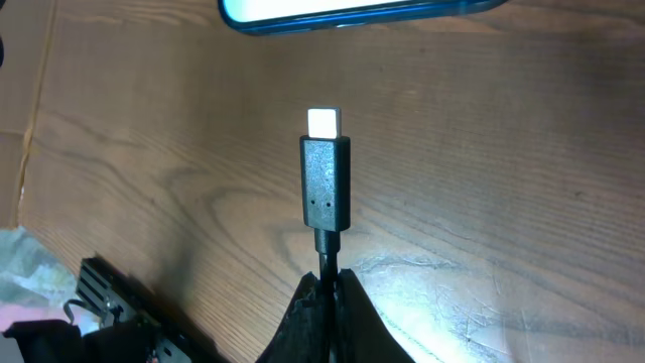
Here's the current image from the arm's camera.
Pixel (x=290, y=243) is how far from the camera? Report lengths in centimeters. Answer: roughly 33.6 cm
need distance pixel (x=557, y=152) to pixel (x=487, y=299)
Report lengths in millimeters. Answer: roughly 116 mm
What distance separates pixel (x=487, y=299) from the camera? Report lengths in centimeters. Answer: roughly 24.0 cm
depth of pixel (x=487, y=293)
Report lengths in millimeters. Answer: roughly 240 mm
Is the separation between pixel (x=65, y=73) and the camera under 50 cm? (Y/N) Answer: N
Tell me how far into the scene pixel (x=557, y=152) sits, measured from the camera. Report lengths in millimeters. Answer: roughly 224 mm
